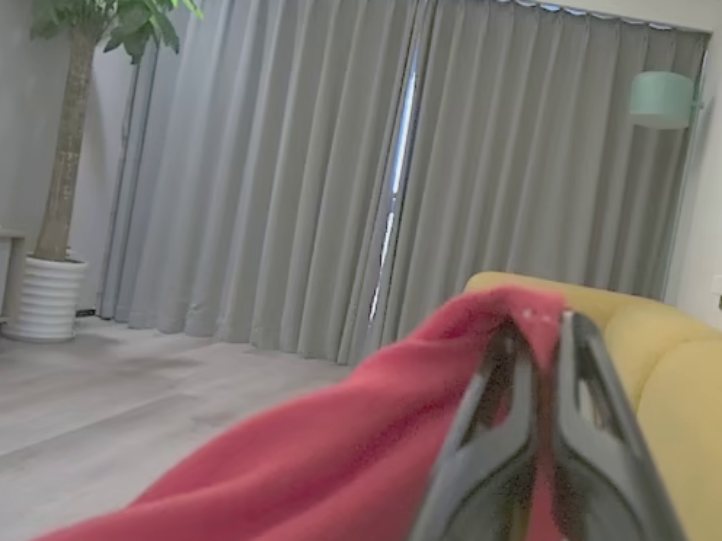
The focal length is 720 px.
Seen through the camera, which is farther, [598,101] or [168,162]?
[168,162]

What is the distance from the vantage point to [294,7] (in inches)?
156.55

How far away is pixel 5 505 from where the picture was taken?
72.50 inches

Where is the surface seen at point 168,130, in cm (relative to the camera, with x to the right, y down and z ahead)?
(-99.1, -74.9, 417.0)

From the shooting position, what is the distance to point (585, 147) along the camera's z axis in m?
3.538

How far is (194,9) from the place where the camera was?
3.797 meters

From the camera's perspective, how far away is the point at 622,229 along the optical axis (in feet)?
11.453

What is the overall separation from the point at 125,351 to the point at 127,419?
3.442 feet

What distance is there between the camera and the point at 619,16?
11.334 feet

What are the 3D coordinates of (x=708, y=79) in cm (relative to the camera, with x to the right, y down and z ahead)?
(166.4, -94.4, 321.5)

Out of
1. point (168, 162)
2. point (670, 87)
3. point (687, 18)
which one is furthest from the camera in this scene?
point (168, 162)

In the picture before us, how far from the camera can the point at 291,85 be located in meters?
3.987

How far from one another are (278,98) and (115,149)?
907 mm

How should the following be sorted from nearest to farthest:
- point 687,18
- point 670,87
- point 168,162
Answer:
point 670,87
point 687,18
point 168,162

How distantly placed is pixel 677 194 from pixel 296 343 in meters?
2.155

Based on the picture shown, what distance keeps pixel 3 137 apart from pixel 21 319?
78.2 centimetres

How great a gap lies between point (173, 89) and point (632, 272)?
103.10 inches

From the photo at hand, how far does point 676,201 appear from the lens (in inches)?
134.62

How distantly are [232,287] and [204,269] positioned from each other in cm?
17.7

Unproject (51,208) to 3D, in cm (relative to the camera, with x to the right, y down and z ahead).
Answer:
(-130.0, -26.7, 348.9)

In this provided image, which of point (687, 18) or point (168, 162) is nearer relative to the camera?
point (687, 18)

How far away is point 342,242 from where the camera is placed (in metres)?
3.917

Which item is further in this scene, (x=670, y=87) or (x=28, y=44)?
(x=28, y=44)
